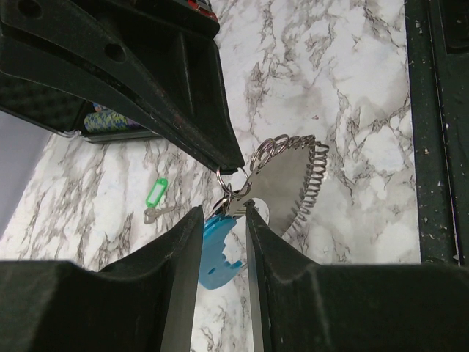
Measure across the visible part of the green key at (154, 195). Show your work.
Physical span: about 4.9 cm
Edge pixels: (148, 207), (164, 178)
Apparent span = sqrt((164 - 148)^2 + (207 - 178)^2) = 33 px
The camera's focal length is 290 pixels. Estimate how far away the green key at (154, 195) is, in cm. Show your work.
Depth = focal length * physical span / apparent span = 290 * 4.9 / 33 = 43.1 cm
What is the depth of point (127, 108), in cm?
14.7
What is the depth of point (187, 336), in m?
0.105
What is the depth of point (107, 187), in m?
0.489
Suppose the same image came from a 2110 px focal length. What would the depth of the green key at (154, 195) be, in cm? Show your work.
Depth = focal length * physical span / apparent span = 2110 * 4.9 / 33 = 313.3 cm
